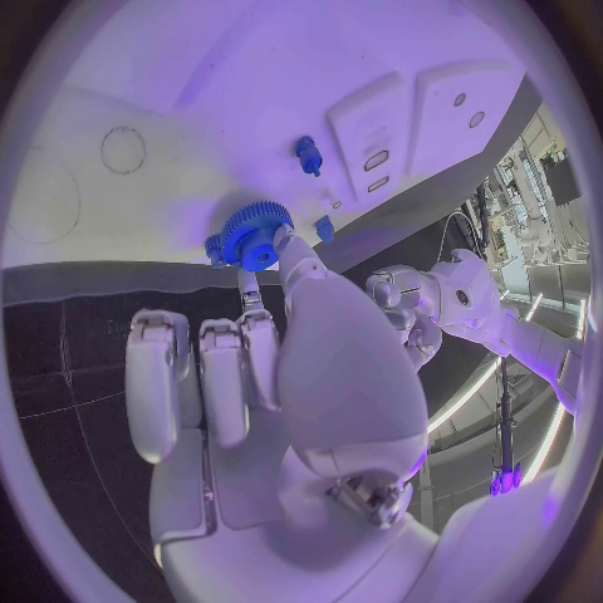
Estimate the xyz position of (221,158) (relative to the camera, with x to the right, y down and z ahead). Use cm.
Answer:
(-4.2, -6.5, 7.8)

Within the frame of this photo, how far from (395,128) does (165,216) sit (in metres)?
0.172

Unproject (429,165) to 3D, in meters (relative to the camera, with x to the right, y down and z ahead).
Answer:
(0.156, -0.128, 0.137)

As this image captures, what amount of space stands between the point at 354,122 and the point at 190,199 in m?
0.112

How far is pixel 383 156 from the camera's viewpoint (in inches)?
4.37

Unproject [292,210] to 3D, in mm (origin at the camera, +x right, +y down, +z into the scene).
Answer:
(-4, -71, 157)

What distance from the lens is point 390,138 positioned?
0.095m

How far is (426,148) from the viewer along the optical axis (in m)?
0.109

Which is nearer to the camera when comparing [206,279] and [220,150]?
[220,150]

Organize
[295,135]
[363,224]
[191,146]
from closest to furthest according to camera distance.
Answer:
[191,146] → [295,135] → [363,224]

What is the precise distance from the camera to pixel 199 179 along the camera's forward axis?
8.2 centimetres

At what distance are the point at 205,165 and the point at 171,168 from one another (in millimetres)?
19

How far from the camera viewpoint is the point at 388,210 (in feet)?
0.796

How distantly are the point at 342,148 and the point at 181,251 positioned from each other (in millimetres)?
151

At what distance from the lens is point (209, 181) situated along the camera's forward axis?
8.7cm

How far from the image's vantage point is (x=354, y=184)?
0.138m

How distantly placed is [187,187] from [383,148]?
0.144 m

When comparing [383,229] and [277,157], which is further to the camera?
[383,229]

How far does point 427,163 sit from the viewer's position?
0.134 meters

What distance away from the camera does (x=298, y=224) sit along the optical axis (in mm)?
186

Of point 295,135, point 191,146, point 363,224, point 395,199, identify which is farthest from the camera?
point 363,224

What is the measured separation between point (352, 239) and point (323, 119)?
0.833ft

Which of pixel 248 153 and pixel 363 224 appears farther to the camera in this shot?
pixel 363 224
